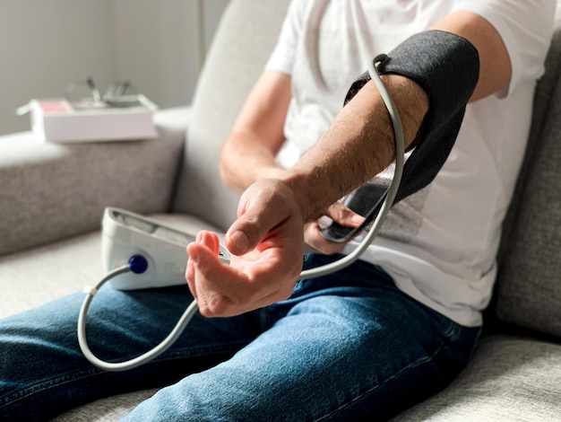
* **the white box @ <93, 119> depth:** 175 cm
